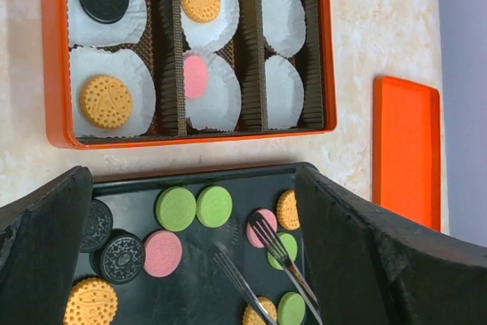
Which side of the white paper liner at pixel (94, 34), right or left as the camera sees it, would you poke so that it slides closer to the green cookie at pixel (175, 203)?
left
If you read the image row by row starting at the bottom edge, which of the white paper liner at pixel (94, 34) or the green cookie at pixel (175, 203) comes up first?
the green cookie
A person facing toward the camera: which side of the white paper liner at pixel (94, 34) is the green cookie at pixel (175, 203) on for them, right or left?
left
